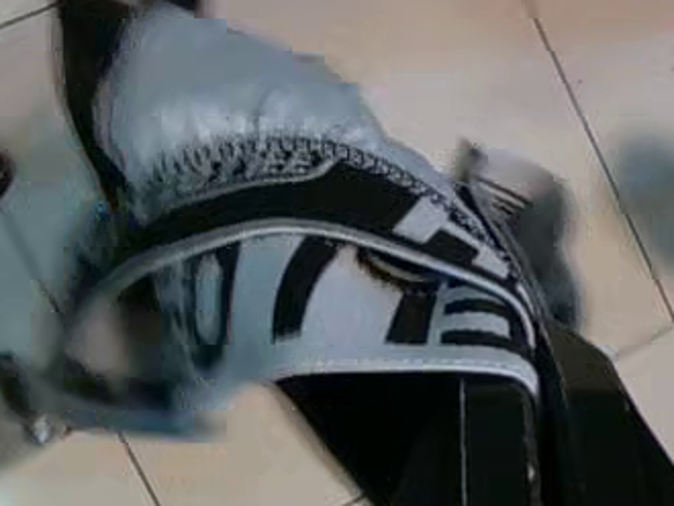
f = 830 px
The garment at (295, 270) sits 3.9 in from the camera.
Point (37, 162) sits 29.6 in from the camera.
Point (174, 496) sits 29.8 in from the camera.
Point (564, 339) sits 3.5 in from the camera.
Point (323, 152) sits 4.6 in from the camera.
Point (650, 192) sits 31.8 in from the camera.
